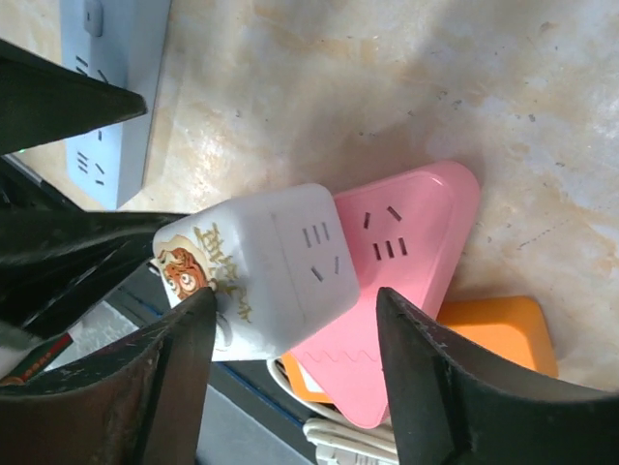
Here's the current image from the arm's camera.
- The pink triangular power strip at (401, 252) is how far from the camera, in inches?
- 6.9in
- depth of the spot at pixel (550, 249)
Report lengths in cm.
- 18.6cm
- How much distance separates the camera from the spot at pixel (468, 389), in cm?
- 6.6cm
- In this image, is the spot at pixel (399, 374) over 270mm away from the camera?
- no
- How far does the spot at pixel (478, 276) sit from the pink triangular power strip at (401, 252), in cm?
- 6.2cm
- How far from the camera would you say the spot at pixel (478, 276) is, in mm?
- 212mm
